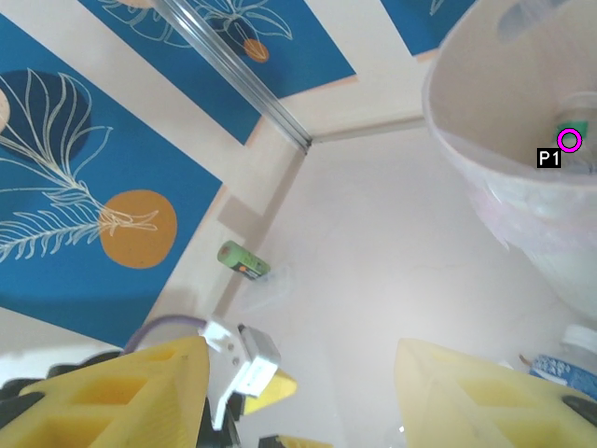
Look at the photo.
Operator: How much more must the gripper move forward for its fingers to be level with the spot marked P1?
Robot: That'd be 10.9 inches.
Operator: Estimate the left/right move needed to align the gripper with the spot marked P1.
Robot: Maybe 10.1 inches to the right.
